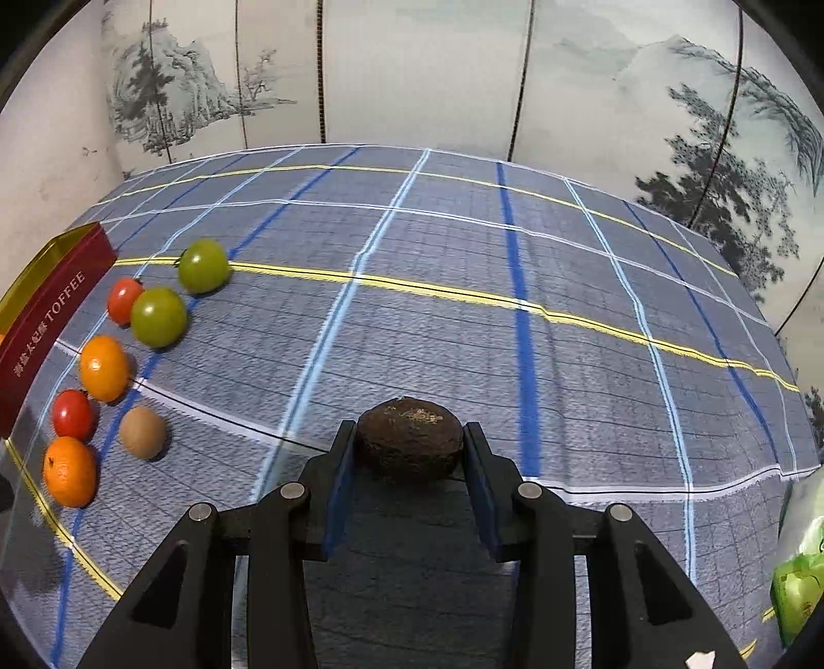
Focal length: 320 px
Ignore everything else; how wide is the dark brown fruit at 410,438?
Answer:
It's about 36 mm across.
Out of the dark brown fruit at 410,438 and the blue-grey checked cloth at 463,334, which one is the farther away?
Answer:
The blue-grey checked cloth sits farther back.
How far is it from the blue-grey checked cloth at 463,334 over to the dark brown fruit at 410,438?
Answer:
Just about 81 mm.
